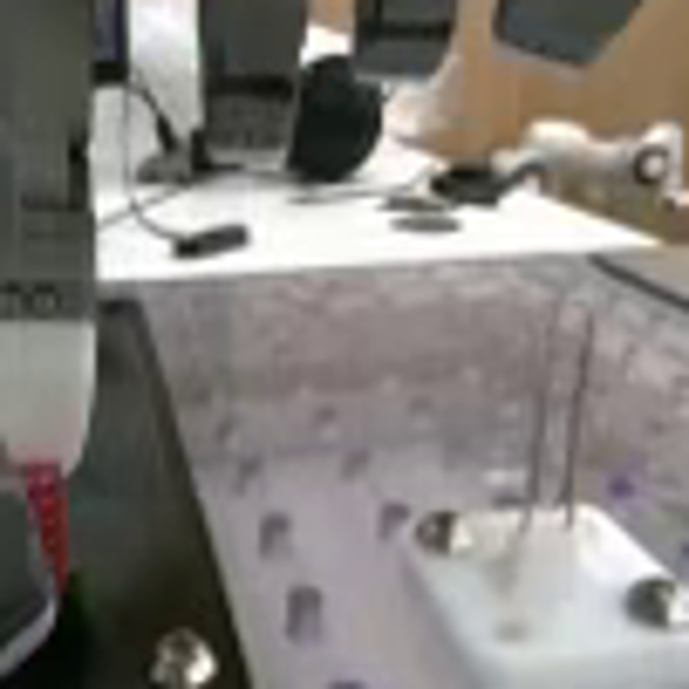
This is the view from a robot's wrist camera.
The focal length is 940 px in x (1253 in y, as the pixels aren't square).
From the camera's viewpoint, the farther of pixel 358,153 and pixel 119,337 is pixel 358,153.
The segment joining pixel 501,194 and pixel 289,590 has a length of 77 cm.
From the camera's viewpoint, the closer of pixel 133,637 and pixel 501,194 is pixel 133,637.
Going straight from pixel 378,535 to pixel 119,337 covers 11 cm.
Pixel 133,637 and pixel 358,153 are 87 cm apart.
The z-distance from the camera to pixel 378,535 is 19 cm.
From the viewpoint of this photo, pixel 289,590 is 17 cm away.
